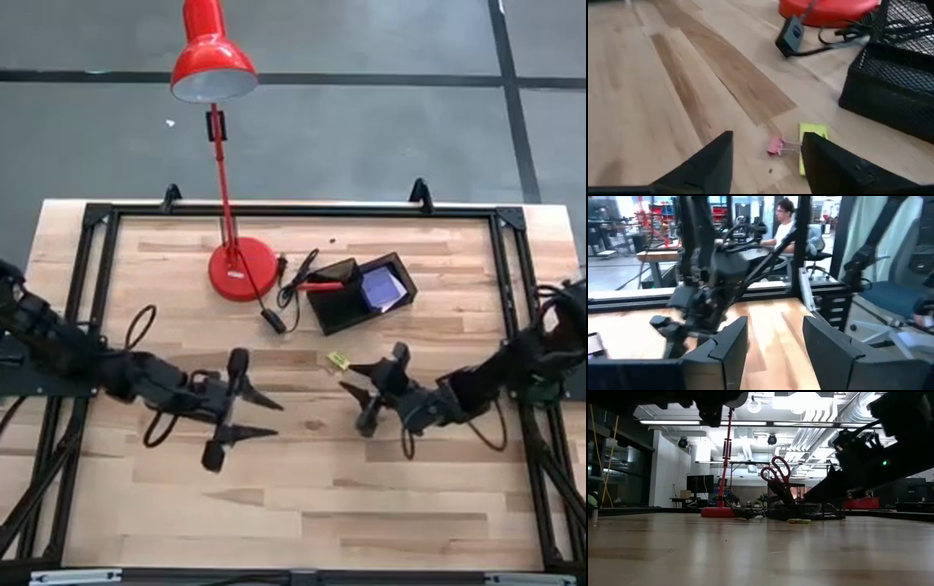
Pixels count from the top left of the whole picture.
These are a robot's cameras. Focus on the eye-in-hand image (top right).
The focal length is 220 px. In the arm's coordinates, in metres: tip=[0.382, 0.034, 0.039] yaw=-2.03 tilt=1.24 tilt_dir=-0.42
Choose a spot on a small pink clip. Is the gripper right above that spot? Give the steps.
Small pink clip: pixel (776, 146)
Going straight down, the gripper lands at: (773, 191)
Error right in the image ≈ 0.005 m
Error up in the image ≈ 0.033 m
Image right, in the arm's axes = (cos(yaw), sin(yaw)) = (cos(-2.03), sin(-2.03)) = (-0.443, -0.896)
Image up, in the arm's axes = (-sin(yaw), cos(yaw)) = (0.896, -0.443)
Move = error right * image right + error up * image up = 0.005 * (-0.443, -0.896) + 0.033 * (0.896, -0.443) = (0.027, -0.019) m
Target = tip + move = (0.382, 0.034) + (0.027, -0.019) = (0.409, 0.015) m
Length of the move = sqrt(0.027^2 + (-0.019)^2) = 0.033 m
Lined up (within 0.02 m)? 0.033 >= 0.02, so no
